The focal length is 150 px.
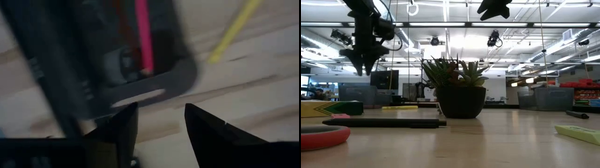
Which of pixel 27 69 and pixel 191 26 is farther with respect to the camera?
pixel 27 69

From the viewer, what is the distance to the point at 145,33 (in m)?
0.207

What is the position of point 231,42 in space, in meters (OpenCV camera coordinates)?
(0.113, -0.059, 0.208)

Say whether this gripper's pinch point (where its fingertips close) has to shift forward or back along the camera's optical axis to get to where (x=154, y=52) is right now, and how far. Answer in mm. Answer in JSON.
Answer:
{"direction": "forward", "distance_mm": 103}

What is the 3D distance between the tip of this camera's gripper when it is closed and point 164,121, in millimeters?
137

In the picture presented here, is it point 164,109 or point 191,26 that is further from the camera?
point 164,109

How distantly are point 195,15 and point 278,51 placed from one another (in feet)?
0.418

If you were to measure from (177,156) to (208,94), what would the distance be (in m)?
0.118

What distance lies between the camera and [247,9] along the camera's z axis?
0.631 feet

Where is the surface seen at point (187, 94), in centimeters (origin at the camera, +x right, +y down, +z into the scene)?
(5.6, 1.4, 22.9)

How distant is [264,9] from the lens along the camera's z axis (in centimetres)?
19.7

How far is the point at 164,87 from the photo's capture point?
0.738 ft

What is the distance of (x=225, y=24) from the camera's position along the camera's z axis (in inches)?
7.96

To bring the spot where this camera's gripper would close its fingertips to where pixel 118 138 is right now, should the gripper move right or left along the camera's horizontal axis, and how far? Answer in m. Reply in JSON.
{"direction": "left", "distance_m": 0.023}

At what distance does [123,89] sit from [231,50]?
0.164 metres

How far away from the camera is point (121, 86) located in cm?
22.7

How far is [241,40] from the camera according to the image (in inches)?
8.15

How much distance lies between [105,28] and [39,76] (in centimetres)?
11.6

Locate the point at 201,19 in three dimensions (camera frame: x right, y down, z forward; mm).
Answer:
(68, -89, 202)

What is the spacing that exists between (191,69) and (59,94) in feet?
0.639

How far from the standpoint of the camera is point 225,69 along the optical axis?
0.714 ft

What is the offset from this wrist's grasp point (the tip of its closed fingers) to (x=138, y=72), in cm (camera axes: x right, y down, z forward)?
(-2.8, -3.8, 11.1)

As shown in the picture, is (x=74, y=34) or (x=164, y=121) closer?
(x=74, y=34)

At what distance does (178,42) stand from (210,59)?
0.166ft

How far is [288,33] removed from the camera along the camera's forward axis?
0.666 ft
